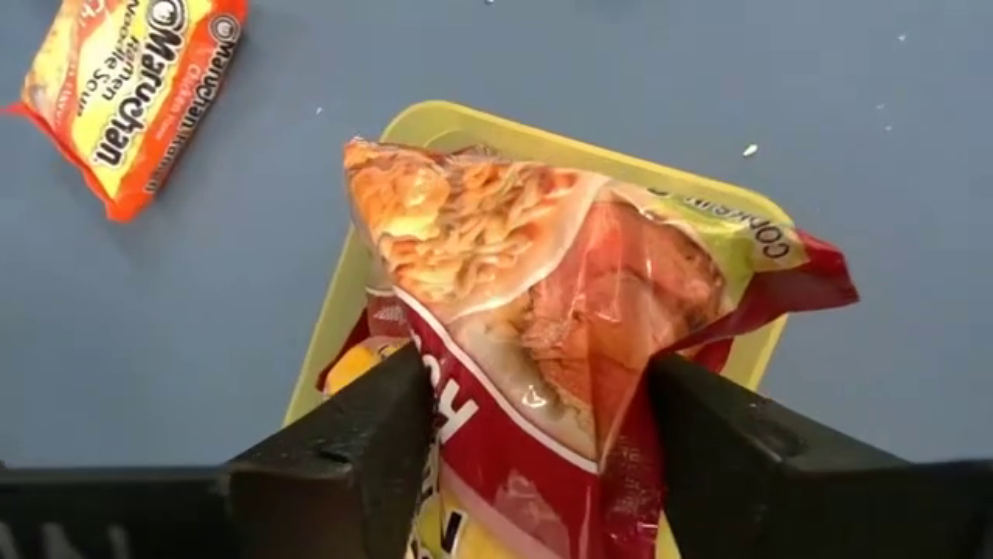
In your own frame, how far and which ways do you need to move to touch the red Maruchan noodle packet at (542, 311)?
A) 3 mm to the left, then 22 mm up, then 21 mm back B) 3 mm to the left, then 22 mm down, then 21 mm back
A
